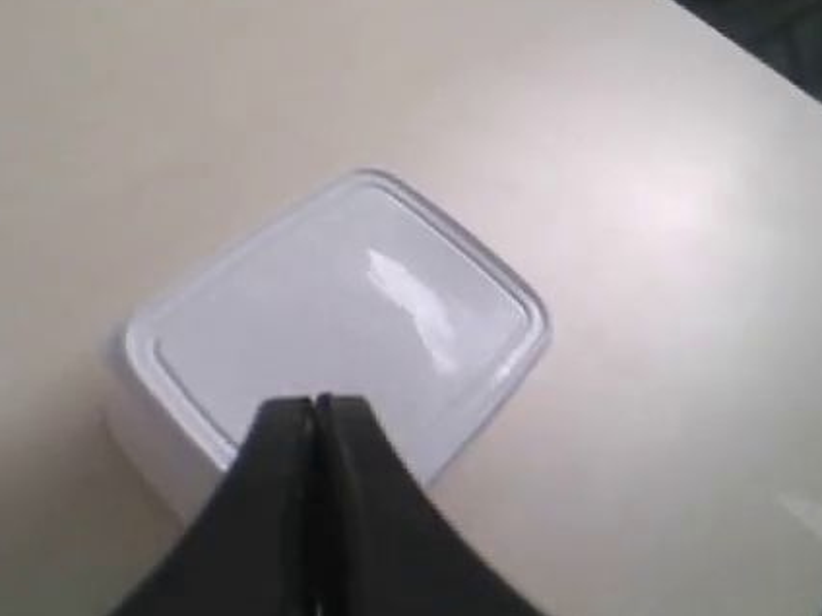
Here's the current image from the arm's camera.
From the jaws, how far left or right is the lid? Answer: 2.6cm to the right
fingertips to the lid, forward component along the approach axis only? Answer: 28.2cm
